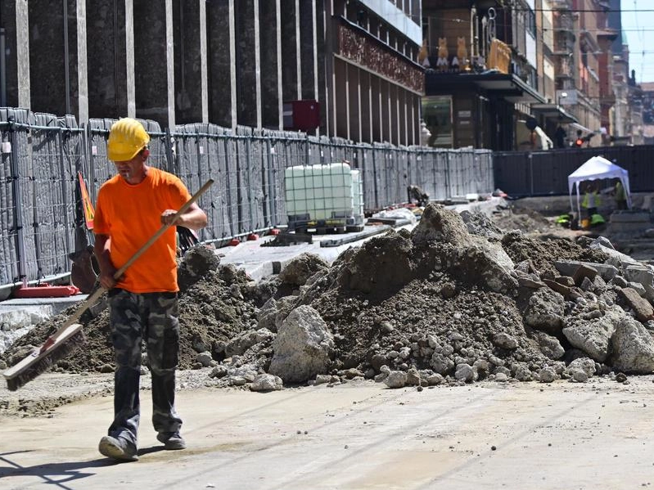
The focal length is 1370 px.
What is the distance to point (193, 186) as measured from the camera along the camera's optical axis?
22204 millimetres

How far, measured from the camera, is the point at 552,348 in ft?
37.1

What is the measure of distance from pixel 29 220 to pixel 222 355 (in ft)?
13.4

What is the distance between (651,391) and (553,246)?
4.83 meters

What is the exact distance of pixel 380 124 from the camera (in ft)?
177

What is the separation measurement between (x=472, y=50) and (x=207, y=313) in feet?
198

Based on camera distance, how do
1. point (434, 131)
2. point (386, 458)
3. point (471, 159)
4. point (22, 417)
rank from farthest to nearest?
point (434, 131), point (471, 159), point (22, 417), point (386, 458)

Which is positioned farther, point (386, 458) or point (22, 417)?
point (22, 417)

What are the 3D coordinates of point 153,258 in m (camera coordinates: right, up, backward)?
(-0.94, -0.08, -7.43)

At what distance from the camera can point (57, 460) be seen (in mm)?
7270

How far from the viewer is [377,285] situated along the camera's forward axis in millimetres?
12117

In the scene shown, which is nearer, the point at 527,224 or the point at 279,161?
the point at 279,161

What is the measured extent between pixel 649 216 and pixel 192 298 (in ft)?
110

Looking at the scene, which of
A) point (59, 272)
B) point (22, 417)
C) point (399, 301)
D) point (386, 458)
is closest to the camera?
point (386, 458)

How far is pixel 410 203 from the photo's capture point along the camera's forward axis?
42.3 meters

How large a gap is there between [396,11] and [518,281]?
45217 mm

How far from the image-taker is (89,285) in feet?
28.1

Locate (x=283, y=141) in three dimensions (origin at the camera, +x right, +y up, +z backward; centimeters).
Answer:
(-90, 216, -2855)

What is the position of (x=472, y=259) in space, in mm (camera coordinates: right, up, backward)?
(1297, -131, -12202)

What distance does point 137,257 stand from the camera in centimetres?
735

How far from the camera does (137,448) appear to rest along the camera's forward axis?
757 centimetres

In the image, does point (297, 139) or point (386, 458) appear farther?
point (297, 139)

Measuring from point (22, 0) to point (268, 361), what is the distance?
33.5 ft
